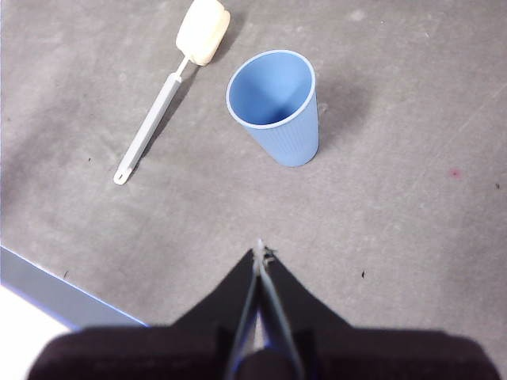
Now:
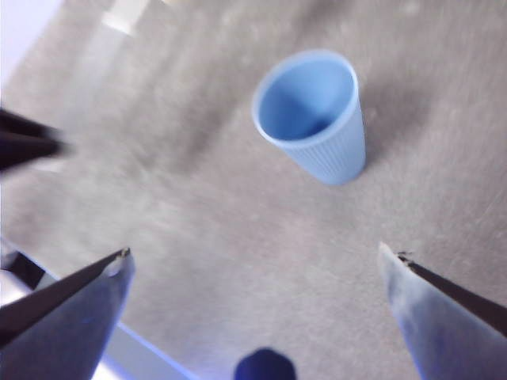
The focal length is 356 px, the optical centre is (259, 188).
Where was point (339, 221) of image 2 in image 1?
[296, 197]
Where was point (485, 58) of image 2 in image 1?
[414, 64]
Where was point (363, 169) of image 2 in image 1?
[316, 154]
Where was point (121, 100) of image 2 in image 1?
[84, 85]
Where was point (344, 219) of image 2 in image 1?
[301, 195]
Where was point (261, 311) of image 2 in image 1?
hidden
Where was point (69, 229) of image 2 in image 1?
[33, 211]
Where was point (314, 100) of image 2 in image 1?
[277, 93]
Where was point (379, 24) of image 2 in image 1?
[330, 29]
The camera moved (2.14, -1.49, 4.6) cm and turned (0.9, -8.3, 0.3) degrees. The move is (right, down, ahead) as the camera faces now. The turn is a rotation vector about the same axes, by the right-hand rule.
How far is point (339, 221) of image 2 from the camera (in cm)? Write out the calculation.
Same point in image 1: (296, 197)
Lens distortion: small
Without the rotation = (296, 197) rotated by (-0.9, 8.3, -0.3) degrees = (349, 203)
Shift in y = 203 - 221 = -18 px
Pixels from centre = 203 - 188 = 15 px
Depth = (focal length * move down - pixels from centre * move ahead) / shift = (356 * (-1.49) - 15 * 4.6) / (-18) = (-530.44 - 69) / (-18) = -599.44 / (-18) = 33.3 cm
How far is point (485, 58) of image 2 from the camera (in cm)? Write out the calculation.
Same point in image 1: (414, 64)
Lens distortion: small
Without the rotation = (414, 64) rotated by (-0.9, 8.3, -0.3) degrees = (478, 60)
Shift in x = 478 - 485 = -7 px, too small to triangulate
Depth ~ 33.2 cm
